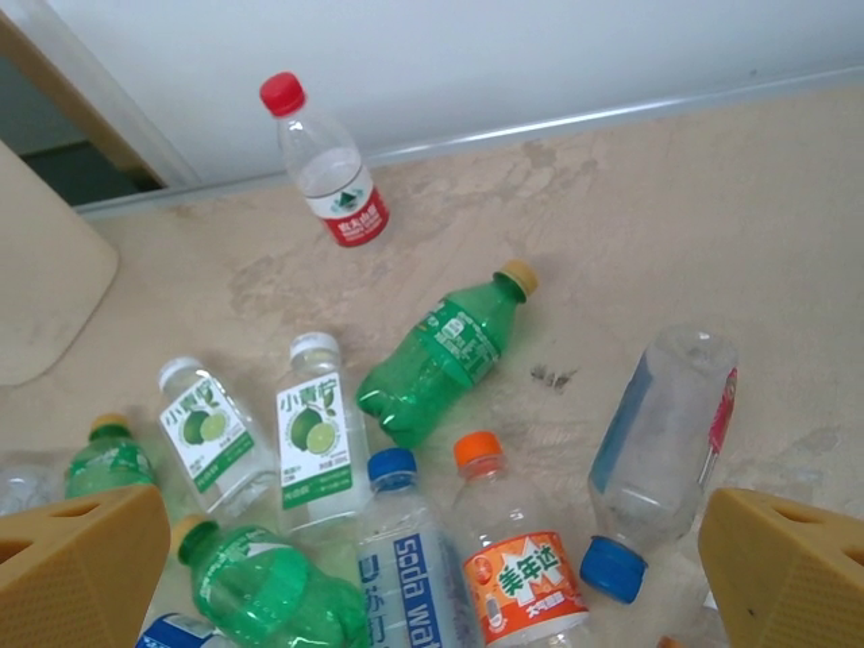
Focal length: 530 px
> If I slice the image with a vertical cut through the gripper, which piece, right or left, would contain the soda bottle at (658, 451)?
right
> Would packing the soda bottle at (658, 451) away shrink the tally of items right of the gripper in the camera's view?
yes
